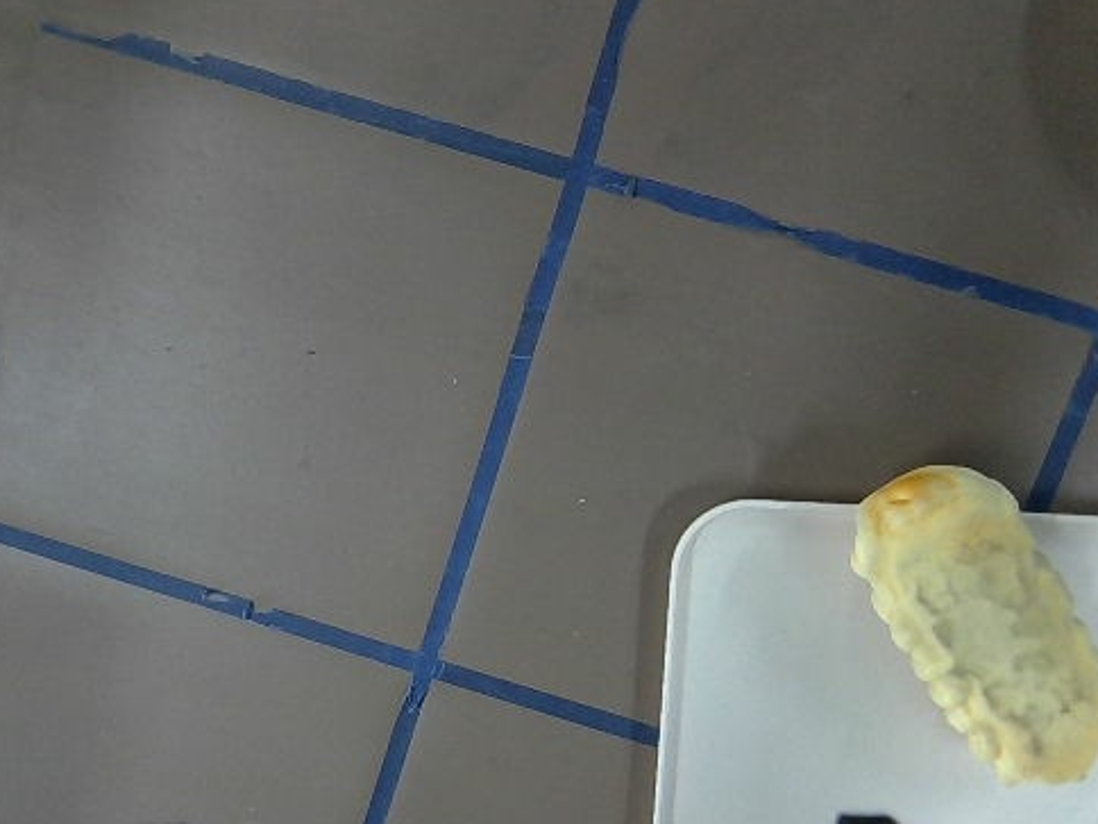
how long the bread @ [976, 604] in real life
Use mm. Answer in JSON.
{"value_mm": 151}
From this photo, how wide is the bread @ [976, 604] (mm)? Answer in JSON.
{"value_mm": 67}
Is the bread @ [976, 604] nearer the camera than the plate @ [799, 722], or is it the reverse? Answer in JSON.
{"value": "bread"}
